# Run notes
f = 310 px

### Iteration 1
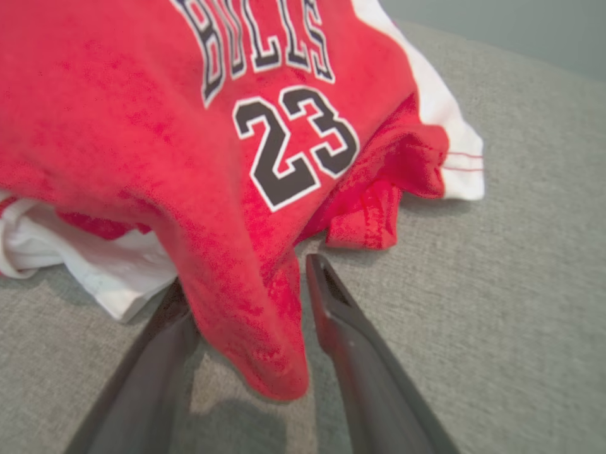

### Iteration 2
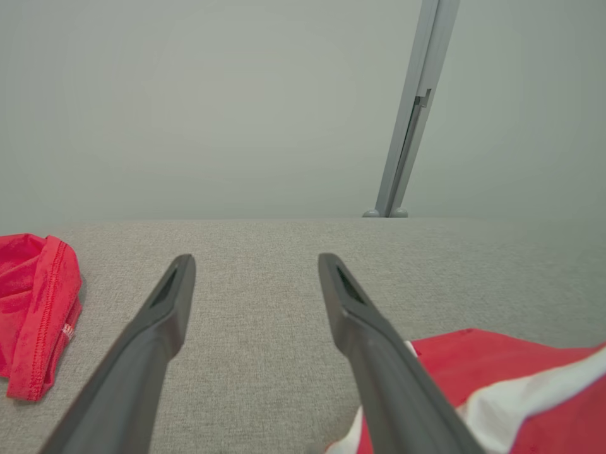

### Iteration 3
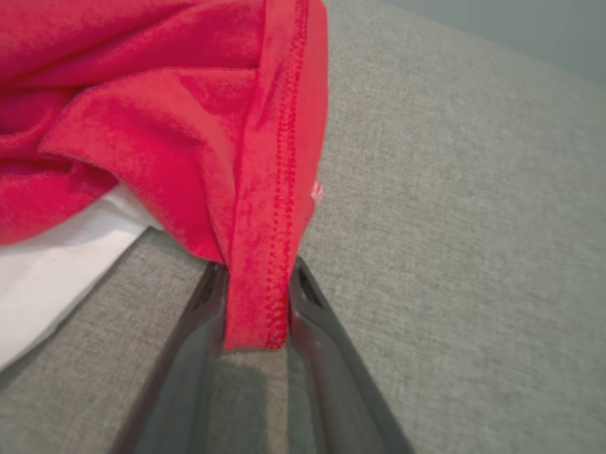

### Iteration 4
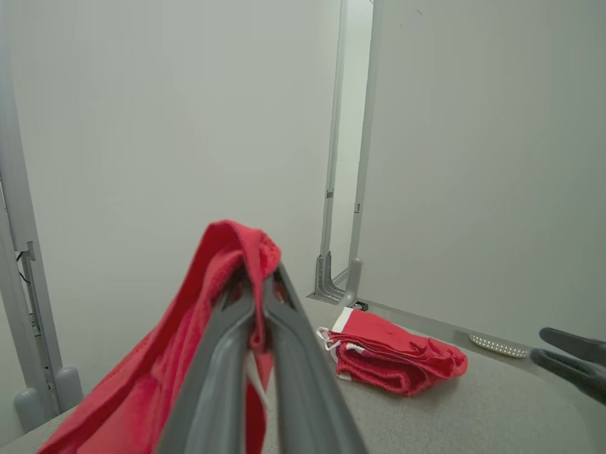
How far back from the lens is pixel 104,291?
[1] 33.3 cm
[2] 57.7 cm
2

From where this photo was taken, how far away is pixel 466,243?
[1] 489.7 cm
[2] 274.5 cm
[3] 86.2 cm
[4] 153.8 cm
3

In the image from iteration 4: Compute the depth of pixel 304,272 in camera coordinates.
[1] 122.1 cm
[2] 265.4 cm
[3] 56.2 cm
1

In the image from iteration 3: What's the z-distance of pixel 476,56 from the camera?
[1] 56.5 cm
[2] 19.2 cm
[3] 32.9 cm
2

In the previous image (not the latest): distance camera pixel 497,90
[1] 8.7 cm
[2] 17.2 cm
2

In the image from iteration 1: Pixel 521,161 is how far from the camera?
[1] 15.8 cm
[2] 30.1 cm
1

